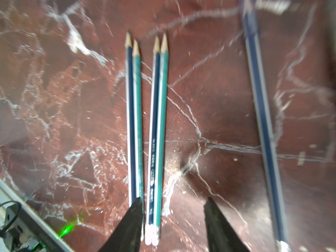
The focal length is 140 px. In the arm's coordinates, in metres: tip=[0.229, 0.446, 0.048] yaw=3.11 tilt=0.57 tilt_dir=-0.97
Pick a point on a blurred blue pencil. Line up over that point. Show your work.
Blurred blue pencil: at (262, 119)
Where the gripper would land: (187, 183)
Offset right in the image ~ 0.056 m
Offset up in the image ~ 0.054 m
Image right, in the arm's axes = (cos(yaw), sin(yaw)) = (cos(3.11), sin(3.11)) = (-1.000, 0.032)
Image up, in the arm's axes = (-sin(yaw), cos(yaw)) = (-0.032, -1.000)
Move = offset right * image right + offset up * image up = 0.056 * (-1.000, 0.032) + 0.054 * (-0.032, -1.000) = (-0.058, -0.052) m
New position = tip + move = (0.229, 0.446) + (-0.058, -0.052) = (0.171, 0.394) m
Length of the move = sqrt((-0.058)**2 + (-0.052)**2) = 0.078 m
Lined up before moving (within 0.02 m)? 0.078 >= 0.02, so no
